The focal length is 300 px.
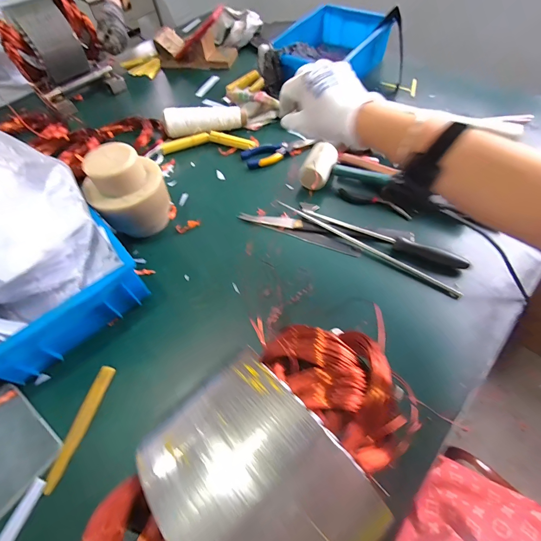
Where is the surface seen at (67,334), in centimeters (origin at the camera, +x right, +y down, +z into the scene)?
(-25.5, 8.1, 37.5)

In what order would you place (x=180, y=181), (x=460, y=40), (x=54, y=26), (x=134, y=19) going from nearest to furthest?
(x=180, y=181), (x=54, y=26), (x=460, y=40), (x=134, y=19)

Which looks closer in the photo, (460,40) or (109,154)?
(109,154)

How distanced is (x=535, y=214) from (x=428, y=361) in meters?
0.223

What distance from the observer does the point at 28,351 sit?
34.8cm

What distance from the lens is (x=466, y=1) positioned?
1.214m

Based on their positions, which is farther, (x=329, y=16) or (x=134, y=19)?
(x=134, y=19)

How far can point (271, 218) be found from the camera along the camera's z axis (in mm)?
497

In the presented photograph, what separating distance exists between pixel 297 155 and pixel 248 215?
0.606 ft

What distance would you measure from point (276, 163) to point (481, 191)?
38.4 cm

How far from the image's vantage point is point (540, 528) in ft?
1.254

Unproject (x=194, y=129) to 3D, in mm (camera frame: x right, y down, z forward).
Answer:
(-158, -293, 622)

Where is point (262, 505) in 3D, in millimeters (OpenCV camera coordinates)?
(-4, 114, 145)

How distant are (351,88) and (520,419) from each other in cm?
122.5

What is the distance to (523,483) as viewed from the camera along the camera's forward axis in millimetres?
912

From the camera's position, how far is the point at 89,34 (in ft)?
2.319

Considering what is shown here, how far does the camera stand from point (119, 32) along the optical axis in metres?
0.786

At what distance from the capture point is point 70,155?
0.610 metres

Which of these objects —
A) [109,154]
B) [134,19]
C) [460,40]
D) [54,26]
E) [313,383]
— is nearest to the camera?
[313,383]

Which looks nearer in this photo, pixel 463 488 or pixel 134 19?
pixel 463 488

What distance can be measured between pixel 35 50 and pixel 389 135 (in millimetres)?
801

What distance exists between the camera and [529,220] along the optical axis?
264 millimetres

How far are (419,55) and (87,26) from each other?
1.592 m
